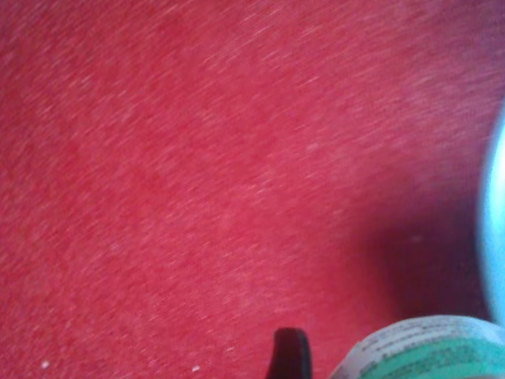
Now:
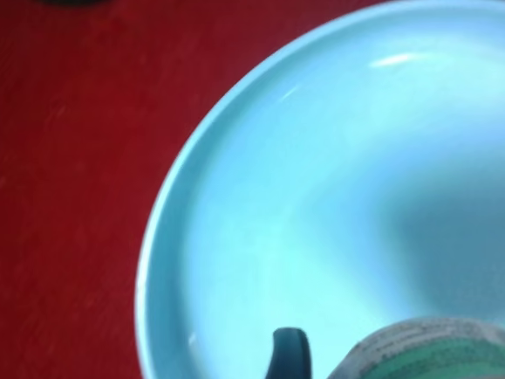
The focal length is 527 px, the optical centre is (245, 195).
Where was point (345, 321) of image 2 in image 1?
out of view
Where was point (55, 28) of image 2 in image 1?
out of view
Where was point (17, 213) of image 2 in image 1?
out of view
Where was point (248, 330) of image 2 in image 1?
out of view
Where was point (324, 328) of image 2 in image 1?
out of view
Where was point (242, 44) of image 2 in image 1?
out of view
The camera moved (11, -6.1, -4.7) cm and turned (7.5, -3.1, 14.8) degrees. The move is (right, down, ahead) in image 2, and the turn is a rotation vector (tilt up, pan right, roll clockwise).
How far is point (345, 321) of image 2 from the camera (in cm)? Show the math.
Match in image 1: out of view, so can't triangulate
Depth ≈ 20.6 cm
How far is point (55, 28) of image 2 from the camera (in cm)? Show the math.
Match in image 1: out of view, so can't triangulate
Depth ≈ 20.8 cm
